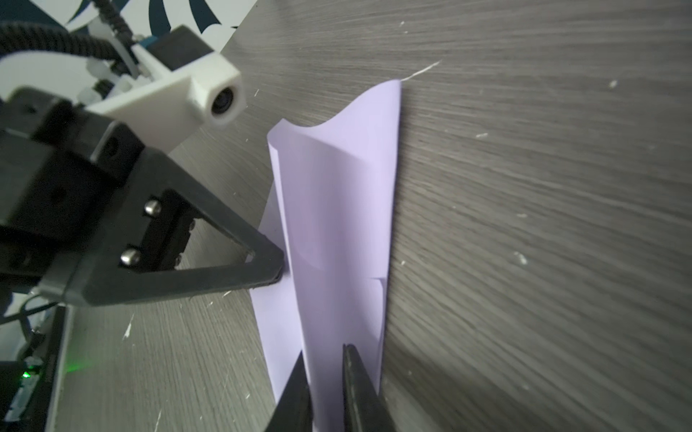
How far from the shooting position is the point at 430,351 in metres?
0.085

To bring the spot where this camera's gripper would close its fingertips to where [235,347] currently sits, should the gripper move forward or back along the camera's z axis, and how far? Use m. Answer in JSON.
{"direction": "forward", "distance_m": 0.040}

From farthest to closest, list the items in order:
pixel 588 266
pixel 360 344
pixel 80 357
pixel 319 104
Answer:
1. pixel 80 357
2. pixel 319 104
3. pixel 360 344
4. pixel 588 266

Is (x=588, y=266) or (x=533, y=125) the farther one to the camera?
(x=533, y=125)

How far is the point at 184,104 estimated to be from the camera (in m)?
0.140

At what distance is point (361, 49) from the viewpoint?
0.186m

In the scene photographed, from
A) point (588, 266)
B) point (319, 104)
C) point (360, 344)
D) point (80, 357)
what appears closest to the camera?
point (588, 266)

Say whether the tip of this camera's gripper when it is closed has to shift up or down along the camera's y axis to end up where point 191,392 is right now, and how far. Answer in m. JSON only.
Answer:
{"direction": "down", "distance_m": 0.044}

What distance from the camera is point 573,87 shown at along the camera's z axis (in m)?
0.094

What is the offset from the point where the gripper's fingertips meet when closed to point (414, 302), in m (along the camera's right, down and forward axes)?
(0.034, -0.020, 0.000)

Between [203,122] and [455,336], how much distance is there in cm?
17.1

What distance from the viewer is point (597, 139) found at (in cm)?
8.4

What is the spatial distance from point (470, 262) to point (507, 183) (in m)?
0.033

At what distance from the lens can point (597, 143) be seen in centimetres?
8.3

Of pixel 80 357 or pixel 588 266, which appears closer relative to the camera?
pixel 588 266

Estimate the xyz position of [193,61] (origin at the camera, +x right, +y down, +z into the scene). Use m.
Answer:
(-0.077, -0.083, 0.136)

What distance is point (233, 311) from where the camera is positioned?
0.483 feet

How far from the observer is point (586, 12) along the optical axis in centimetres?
10.4

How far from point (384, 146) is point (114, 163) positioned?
120 mm

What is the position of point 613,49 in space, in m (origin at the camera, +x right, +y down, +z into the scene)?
(0.108, -0.060, 0.092)

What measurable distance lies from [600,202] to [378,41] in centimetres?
16.3

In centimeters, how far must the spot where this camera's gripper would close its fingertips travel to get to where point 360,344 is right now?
1.3

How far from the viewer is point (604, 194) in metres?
0.077

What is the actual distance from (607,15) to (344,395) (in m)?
0.171

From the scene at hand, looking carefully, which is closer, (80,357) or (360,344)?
(360,344)

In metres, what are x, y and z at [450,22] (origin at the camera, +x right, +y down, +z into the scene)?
(0.072, -0.111, 0.146)

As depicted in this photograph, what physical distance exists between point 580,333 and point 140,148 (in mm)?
172
